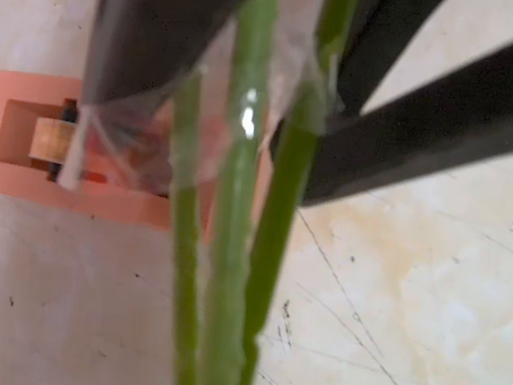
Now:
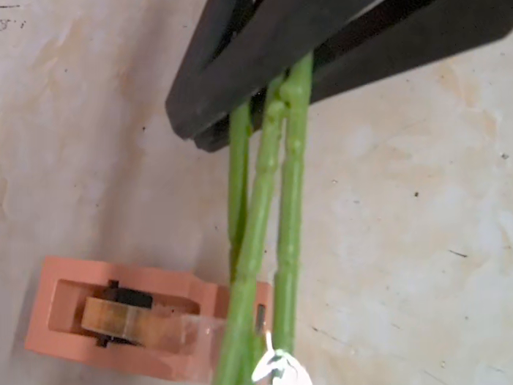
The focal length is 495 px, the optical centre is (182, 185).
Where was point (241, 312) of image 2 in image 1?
moved
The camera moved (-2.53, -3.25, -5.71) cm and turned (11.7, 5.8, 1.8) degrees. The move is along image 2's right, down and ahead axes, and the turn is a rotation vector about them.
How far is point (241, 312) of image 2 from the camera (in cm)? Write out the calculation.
In image 1: it moved, so can't triangulate
Depth ≈ 9.4 cm
